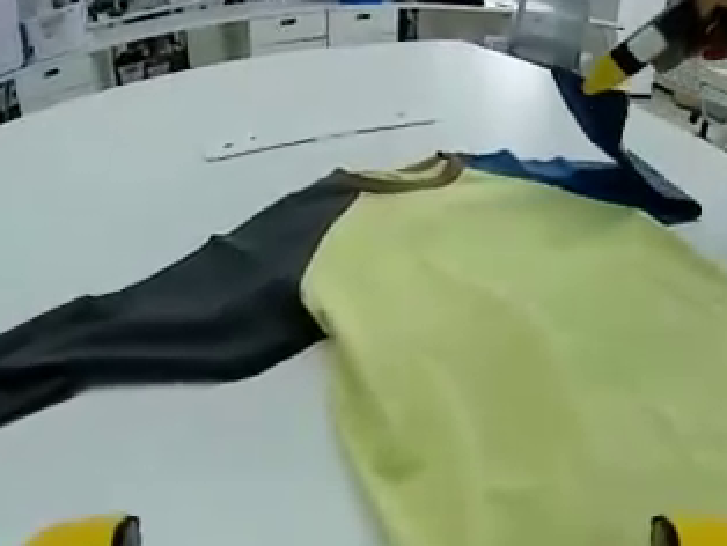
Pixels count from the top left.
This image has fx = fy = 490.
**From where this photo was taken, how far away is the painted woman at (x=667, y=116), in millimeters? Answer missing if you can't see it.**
missing

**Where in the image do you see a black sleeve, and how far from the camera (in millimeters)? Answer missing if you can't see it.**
(x=137, y=329), 280 mm

